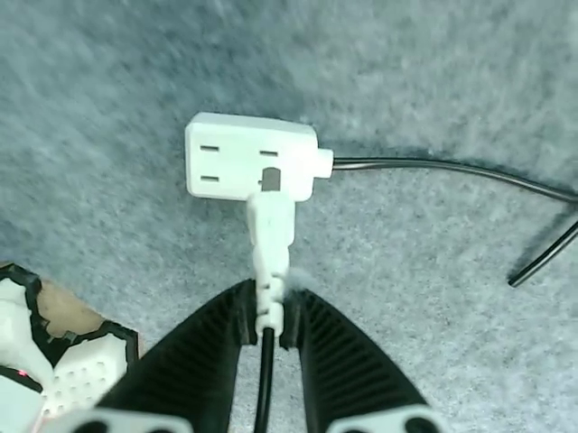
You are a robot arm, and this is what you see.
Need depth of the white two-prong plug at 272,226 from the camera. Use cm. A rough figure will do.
13 centimetres

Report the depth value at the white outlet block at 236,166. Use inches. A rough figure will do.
6 inches

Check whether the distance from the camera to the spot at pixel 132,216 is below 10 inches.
Yes

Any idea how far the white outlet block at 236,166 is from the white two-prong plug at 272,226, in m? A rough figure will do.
0.03 metres

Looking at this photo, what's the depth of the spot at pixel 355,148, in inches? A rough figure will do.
7 inches

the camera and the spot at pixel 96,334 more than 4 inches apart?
Yes

